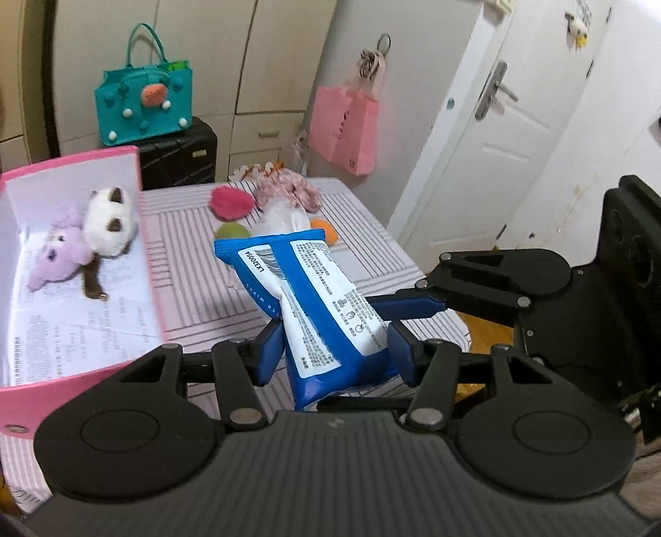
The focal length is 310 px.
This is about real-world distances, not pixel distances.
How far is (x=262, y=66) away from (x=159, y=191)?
33.47 inches

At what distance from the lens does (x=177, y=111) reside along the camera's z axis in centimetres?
76.5

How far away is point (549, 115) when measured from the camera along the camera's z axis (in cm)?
102.7

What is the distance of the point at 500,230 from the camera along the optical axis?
1.574m

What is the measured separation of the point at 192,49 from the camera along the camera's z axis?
2.588 ft

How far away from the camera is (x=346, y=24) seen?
3.238ft

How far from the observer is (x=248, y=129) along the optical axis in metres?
1.183

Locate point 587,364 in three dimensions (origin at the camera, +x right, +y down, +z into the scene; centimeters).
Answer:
(11.5, 5.0, 9.9)

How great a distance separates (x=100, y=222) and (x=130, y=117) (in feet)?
2.055

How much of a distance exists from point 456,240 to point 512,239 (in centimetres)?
49.4

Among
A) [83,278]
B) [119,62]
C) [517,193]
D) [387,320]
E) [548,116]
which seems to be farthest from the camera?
[517,193]

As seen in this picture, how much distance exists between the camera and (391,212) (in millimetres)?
1034

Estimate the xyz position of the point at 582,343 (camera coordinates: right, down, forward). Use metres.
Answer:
(0.119, 0.043, 0.108)

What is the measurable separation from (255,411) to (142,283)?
30.9 cm

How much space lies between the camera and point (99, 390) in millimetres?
54

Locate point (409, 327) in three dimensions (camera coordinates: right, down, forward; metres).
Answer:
(0.094, 0.091, 0.374)

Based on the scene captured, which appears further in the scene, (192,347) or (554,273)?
(192,347)

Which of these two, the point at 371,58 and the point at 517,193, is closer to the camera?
the point at 371,58

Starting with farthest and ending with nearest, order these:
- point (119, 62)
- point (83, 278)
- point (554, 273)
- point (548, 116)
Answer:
point (548, 116)
point (119, 62)
point (83, 278)
point (554, 273)

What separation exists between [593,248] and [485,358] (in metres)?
1.682

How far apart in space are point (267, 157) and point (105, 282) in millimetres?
1174

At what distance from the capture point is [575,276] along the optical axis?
0.140m

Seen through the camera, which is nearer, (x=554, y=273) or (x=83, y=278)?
(x=554, y=273)
